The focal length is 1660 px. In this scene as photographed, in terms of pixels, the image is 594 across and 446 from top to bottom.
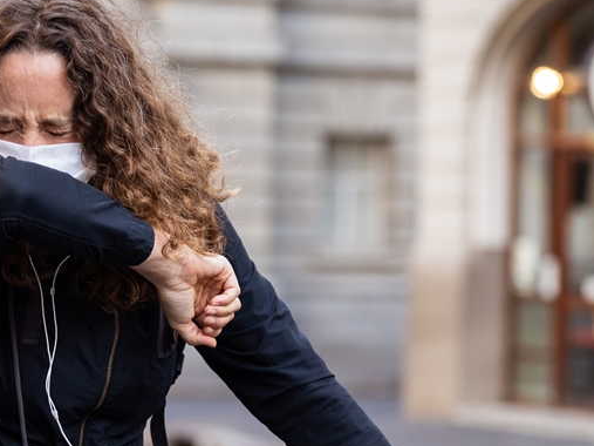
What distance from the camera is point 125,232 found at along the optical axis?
2.31m

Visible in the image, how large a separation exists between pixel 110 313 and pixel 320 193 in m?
24.2

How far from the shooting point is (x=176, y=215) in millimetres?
2432

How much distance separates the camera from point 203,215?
2.48 meters

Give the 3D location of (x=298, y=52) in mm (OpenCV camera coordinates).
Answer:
(18, -2671, 26062)

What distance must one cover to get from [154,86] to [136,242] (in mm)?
339

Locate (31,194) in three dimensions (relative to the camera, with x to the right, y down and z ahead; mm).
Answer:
(-360, -39, 2243)

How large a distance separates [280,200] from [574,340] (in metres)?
11.4

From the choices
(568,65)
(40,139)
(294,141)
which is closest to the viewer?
(40,139)

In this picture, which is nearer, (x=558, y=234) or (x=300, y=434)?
(x=300, y=434)

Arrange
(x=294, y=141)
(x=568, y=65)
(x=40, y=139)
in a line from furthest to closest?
(x=294, y=141), (x=568, y=65), (x=40, y=139)

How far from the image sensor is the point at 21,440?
7.77 ft

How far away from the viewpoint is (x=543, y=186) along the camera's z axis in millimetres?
15678

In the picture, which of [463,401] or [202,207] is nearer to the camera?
[202,207]

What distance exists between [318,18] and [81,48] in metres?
24.0

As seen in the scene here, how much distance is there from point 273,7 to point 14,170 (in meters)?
23.6

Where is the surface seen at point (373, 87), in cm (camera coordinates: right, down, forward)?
(122, -217, 2662)

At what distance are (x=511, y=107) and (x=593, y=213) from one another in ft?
4.94

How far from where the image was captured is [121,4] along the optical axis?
8.73 feet

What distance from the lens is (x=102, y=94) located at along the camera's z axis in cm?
243

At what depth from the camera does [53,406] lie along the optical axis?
2.36m

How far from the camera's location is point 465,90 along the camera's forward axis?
1608cm
